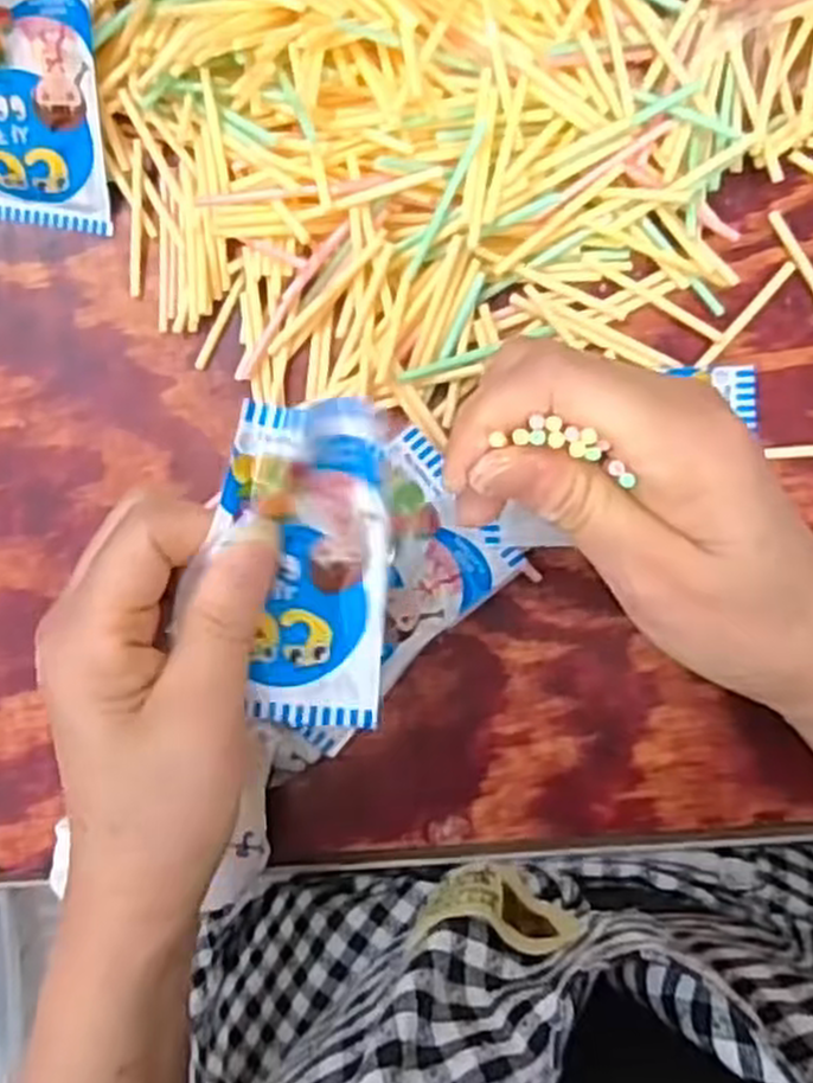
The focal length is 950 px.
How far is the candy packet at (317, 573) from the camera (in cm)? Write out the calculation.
Edges: (301, 408), (307, 733)
True span ≈ 9.6 cm
Span in the image = √((307 − 301)² + (733 − 408)²) = 325 px
Depth = focal length × true span / span in the image = 950 × 9.6 / 325 = 28.1 cm
